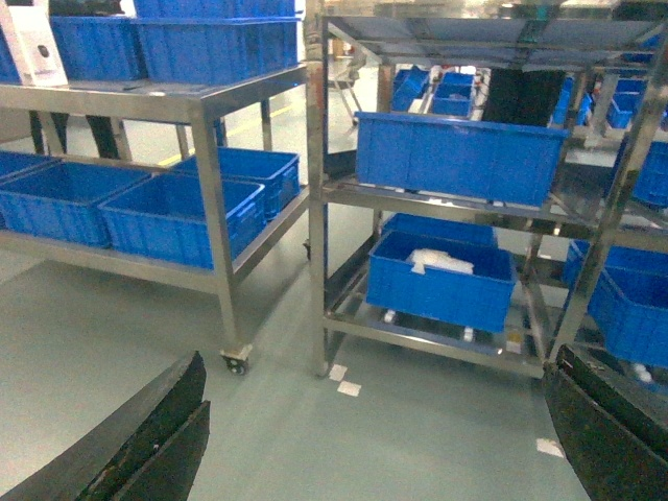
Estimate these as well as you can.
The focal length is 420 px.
In this image, the depth of the point at (x=260, y=371) is roughly 4.8 feet.
In this image, the depth of the point at (x=384, y=101) is roughly 5.2 feet.
In this image, the depth of the point at (x=580, y=344) is roughly 4.3 feet.
In this image, the depth of the point at (x=457, y=206) is roughly 3.2 feet.
In this image, the depth of the point at (x=205, y=158) is roughly 3.4 feet.
In this image, the depth of the point at (x=90, y=228) is roughly 4.4 feet.
The camera's distance to the point at (x=492, y=286) comes out to 3.9 feet.
Measured in 3D, the distance from the point at (x=492, y=286) to the point at (x=384, y=101) is 2.7 feet.
